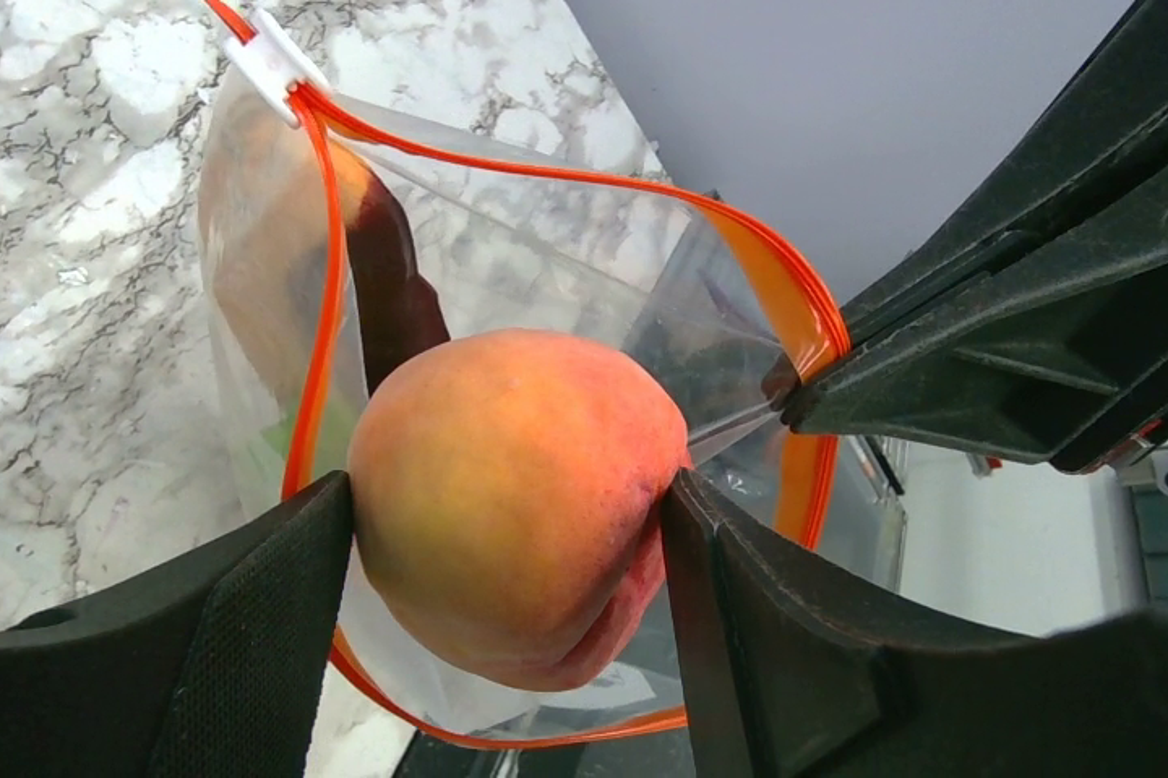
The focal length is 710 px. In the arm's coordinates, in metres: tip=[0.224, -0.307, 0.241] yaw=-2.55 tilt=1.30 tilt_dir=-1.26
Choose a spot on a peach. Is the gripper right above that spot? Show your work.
Peach: pixel (513, 503)
Going straight down, the gripper lands at: (507, 484)
Offset right in the picture ≈ -0.016 m
Offset up in the picture ≈ -0.008 m
Picture right, in the arm's axes = (cos(yaw), sin(yaw)) = (cos(-2.55), sin(-2.55)) = (-0.830, -0.558)
Picture up, in the arm's axes = (-sin(yaw), cos(yaw)) = (0.558, -0.830)
Move = offset right · picture right + offset up · picture up = -0.016 · (-0.830, -0.558) + (-0.008) · (0.558, -0.830) = (0.009, 0.016) m
Goal = tip + move = (0.224, -0.307) + (0.009, 0.016) = (0.233, -0.291) m
Distance to move = √(0.009² + 0.016²) = 0.018 m
Lined up (within 0.02 m)? 0.018 < 0.02, so yes
